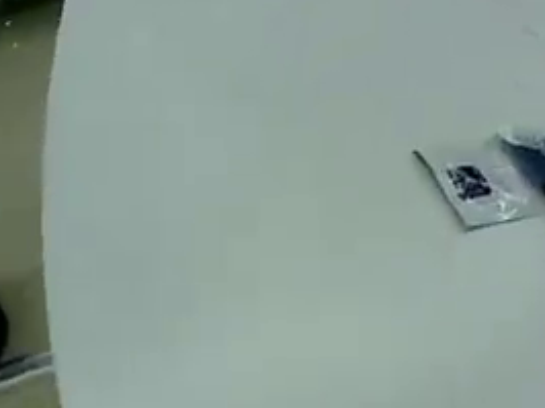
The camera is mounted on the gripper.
[request] Which one is closer up, the spot at 242,144 or the spot at 289,368?
[reply] the spot at 289,368
[request] The spot at 13,95 is how far from the camera? I need it in mm.
[reply] 1561 mm
[request] Is the spot at 101,58 less than 550 mm out from the lens?
[reply] yes
[request] The spot at 289,368 is how far from the spot at 332,398? I need it in mm.
[reply] 21 mm
